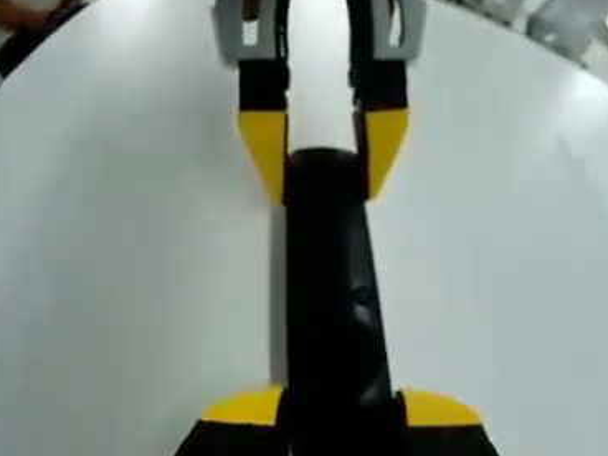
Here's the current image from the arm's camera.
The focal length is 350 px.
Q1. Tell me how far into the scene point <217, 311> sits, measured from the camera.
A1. 14.6 centimeters

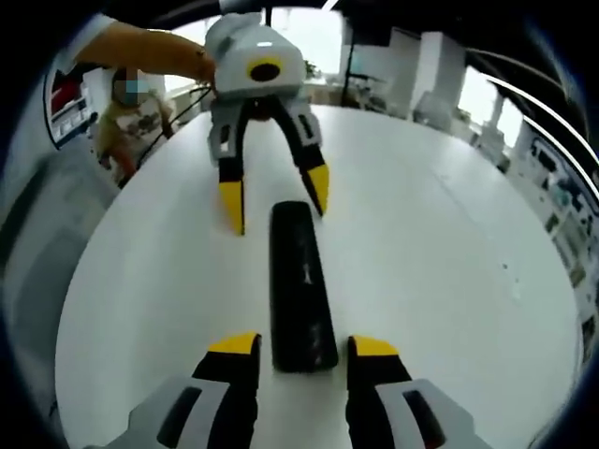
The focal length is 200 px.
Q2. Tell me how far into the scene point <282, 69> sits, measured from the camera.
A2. 10.7 centimeters

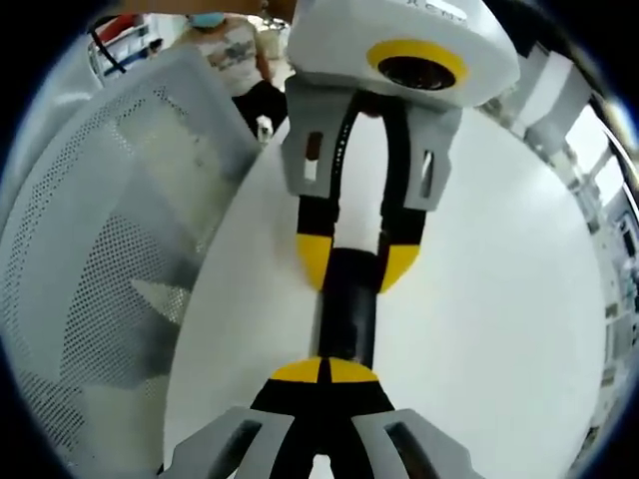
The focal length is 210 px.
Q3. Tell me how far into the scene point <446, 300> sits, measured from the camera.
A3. 15.9 centimeters

